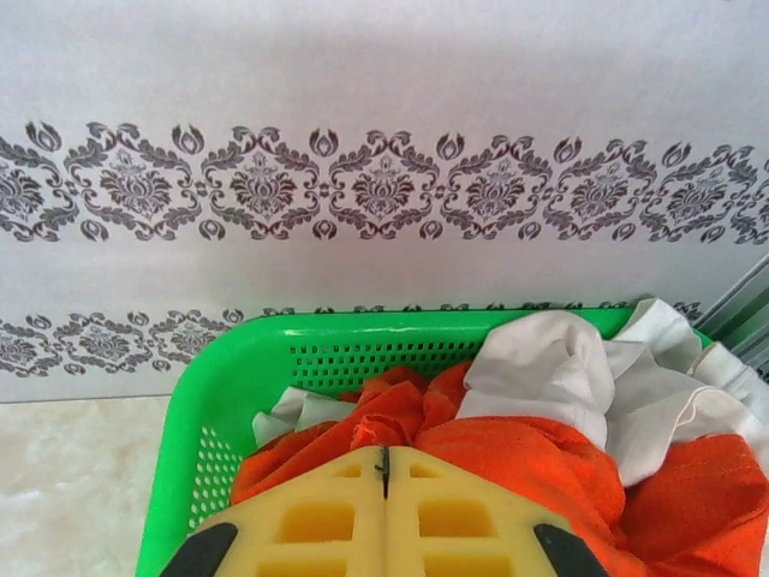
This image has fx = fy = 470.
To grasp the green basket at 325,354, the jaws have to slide left.
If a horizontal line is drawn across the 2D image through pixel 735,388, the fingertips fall below it.
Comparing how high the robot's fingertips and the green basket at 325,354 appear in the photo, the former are lower.
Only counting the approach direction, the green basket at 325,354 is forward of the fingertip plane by 0.204 meters.
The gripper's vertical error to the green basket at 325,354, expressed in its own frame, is 0.105 meters down.
